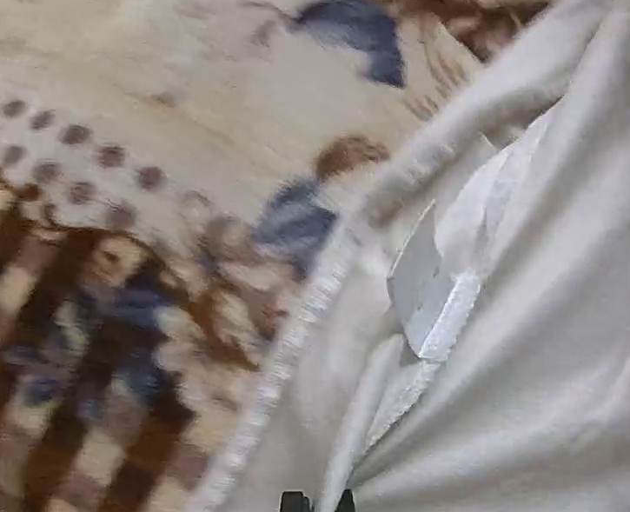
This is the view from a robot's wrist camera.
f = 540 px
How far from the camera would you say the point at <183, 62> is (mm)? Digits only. 230
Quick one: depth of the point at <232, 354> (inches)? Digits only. 7.3
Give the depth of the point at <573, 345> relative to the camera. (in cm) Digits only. 14.4
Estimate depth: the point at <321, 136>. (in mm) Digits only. 224
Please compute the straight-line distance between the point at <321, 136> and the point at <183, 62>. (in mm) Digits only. 73
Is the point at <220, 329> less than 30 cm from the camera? yes
